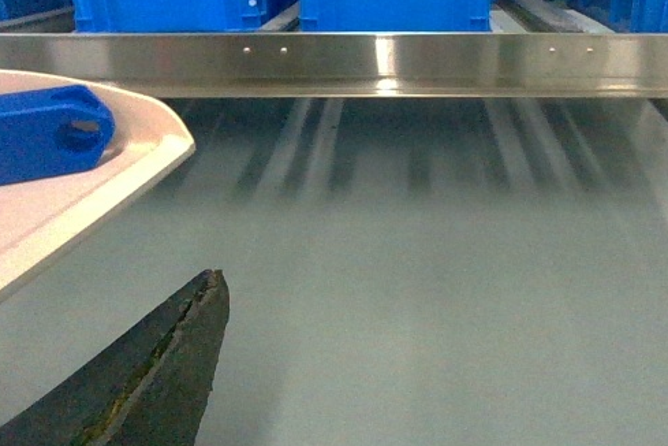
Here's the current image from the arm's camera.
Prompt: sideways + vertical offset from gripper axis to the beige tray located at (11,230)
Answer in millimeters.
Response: left: 211, then down: 97

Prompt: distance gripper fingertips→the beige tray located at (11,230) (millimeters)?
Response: 273

